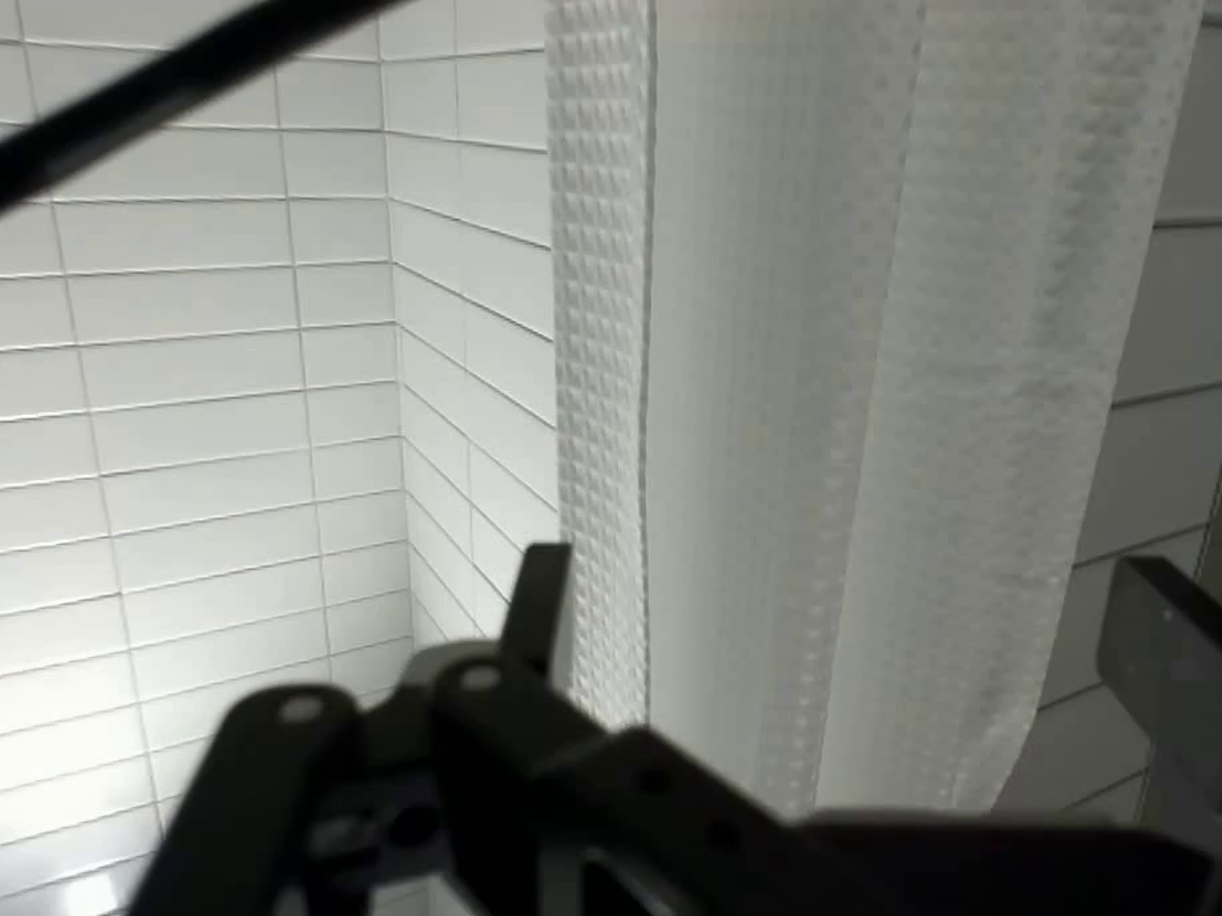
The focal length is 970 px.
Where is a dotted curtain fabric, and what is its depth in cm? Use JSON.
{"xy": [900, 150], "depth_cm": 28.5}
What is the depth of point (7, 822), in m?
1.172
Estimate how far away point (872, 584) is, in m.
0.391
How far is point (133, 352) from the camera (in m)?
1.085
